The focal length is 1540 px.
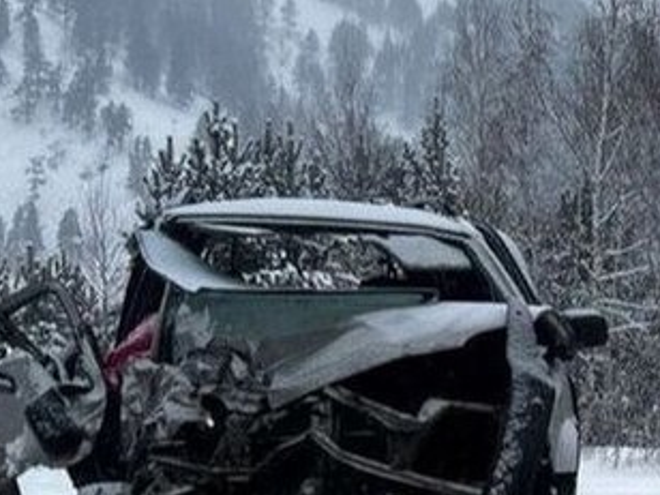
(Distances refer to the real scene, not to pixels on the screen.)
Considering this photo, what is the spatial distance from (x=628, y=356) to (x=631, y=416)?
2539mm

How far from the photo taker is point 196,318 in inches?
225

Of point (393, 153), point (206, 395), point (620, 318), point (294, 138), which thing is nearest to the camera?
point (206, 395)

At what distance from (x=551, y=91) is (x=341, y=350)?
31262mm

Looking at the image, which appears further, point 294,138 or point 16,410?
point 294,138

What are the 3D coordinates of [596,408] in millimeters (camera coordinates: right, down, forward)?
(4314, 2597, 24779)

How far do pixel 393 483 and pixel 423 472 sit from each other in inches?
7.6

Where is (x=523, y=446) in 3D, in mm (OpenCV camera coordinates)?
(616, 633, 4872)

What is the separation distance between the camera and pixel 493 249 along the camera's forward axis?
6.95 m

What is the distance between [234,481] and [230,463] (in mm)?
58

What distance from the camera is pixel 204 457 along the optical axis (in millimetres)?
4854

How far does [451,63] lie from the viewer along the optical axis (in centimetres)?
4358

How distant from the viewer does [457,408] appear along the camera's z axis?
4982mm

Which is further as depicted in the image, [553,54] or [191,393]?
[553,54]

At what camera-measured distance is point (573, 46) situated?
35.2 m

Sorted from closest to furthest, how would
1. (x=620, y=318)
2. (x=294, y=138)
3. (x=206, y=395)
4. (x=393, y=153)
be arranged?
1. (x=206, y=395)
2. (x=620, y=318)
3. (x=294, y=138)
4. (x=393, y=153)

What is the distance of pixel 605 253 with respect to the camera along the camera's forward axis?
28.8 metres

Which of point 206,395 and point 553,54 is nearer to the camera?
point 206,395

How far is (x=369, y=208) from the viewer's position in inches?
273

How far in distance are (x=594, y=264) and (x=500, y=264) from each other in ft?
74.7

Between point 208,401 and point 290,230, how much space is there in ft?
5.72

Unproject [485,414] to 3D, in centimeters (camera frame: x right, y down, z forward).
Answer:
(51, 55, 501)

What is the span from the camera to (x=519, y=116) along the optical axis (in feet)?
124
